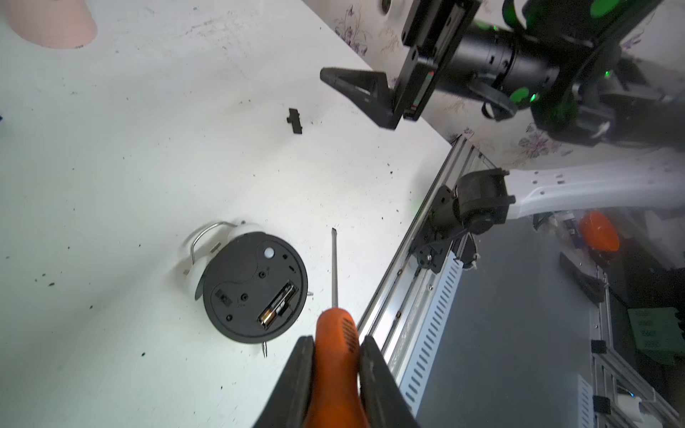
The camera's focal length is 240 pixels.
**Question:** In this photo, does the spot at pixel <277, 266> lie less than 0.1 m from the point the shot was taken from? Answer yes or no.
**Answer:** no

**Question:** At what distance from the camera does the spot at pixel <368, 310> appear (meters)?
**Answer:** about 0.381 m

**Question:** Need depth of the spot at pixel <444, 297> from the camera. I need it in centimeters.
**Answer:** about 44.8 cm

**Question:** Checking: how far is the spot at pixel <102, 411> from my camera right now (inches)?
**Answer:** about 9.2 in

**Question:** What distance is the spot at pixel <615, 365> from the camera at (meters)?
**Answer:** about 0.559 m

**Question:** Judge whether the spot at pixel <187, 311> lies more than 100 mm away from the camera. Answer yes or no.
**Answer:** yes

